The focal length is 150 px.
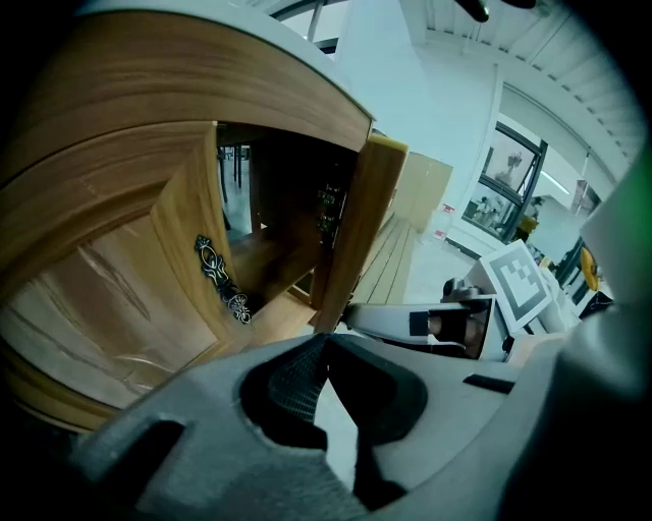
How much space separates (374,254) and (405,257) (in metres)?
0.313

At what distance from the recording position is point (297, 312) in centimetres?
56.9

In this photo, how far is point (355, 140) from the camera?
0.225 meters

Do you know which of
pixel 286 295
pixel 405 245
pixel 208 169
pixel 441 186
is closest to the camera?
pixel 208 169

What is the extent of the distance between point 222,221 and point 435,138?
2457 millimetres

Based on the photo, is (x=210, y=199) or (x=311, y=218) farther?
(x=311, y=218)

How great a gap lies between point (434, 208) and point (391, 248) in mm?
1200

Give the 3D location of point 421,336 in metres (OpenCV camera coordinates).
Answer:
(0.079, 0.066, 0.107)

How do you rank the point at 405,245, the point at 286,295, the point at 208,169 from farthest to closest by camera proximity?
the point at 405,245 → the point at 286,295 → the point at 208,169

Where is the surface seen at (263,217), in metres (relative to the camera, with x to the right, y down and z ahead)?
(-0.225, -0.144, 0.523)

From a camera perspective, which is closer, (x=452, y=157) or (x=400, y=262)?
(x=400, y=262)

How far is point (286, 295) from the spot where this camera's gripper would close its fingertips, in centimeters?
54.9

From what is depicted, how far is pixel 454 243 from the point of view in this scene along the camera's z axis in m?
1.836

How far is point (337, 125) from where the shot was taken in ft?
0.559

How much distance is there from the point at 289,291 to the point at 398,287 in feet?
2.099

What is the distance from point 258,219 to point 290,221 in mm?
176

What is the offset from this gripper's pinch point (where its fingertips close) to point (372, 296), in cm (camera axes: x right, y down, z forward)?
(23.4, 15.3, 65.6)

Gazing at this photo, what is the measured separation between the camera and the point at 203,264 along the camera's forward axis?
0.363 ft

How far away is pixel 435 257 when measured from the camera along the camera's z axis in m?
1.436

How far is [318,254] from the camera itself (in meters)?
0.428

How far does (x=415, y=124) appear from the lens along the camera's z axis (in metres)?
1.449

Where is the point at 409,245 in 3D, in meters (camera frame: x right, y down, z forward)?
(0.799, -0.108, 1.369)

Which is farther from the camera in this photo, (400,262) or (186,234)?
(400,262)

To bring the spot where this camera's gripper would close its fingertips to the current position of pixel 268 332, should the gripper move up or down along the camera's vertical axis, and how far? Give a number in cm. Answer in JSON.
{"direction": "down", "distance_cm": 21.2}

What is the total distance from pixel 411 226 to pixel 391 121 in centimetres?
147.0

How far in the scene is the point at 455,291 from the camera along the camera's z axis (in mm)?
130

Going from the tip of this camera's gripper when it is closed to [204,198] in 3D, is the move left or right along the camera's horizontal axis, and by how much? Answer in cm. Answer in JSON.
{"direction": "left", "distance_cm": 9.6}
